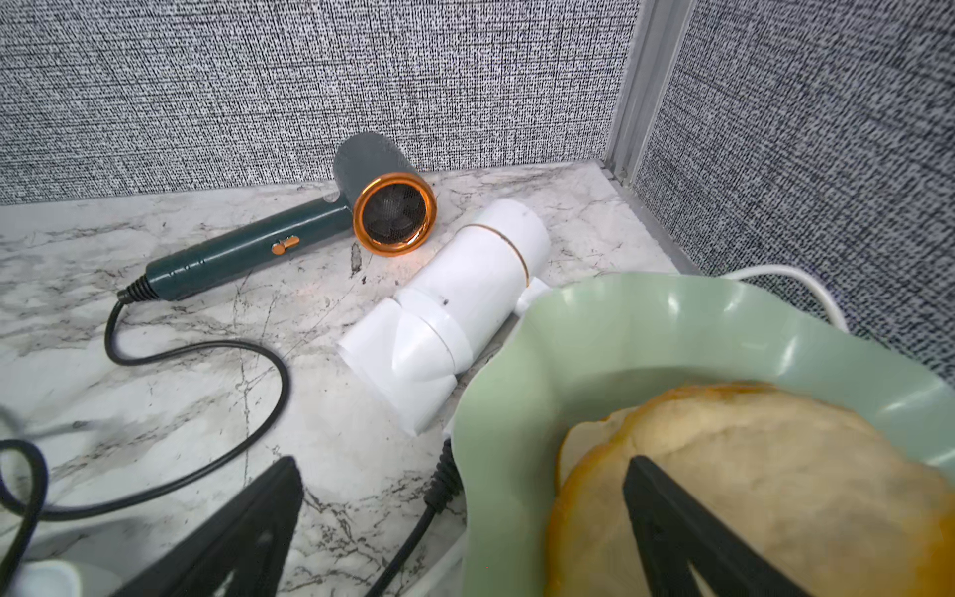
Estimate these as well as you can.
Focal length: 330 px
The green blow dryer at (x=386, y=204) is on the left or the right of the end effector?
left
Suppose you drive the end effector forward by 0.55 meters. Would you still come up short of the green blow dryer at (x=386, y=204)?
no
